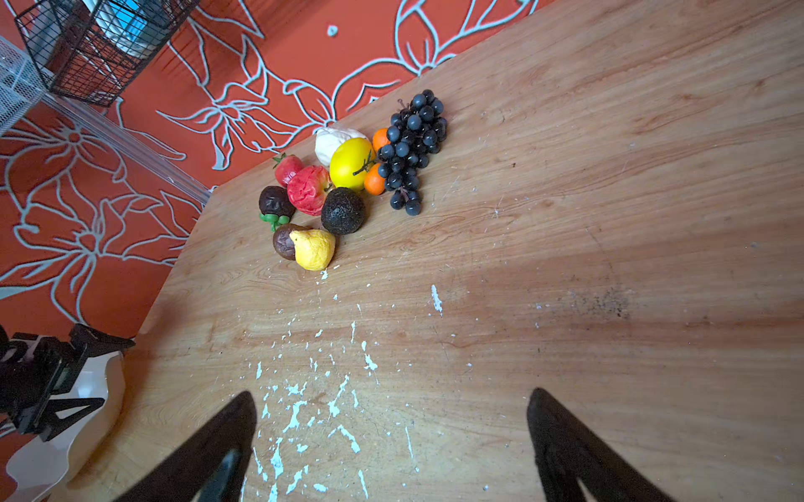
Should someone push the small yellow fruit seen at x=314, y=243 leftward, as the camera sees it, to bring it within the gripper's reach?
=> No.
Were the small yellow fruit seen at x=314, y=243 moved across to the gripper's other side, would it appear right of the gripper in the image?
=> Yes.
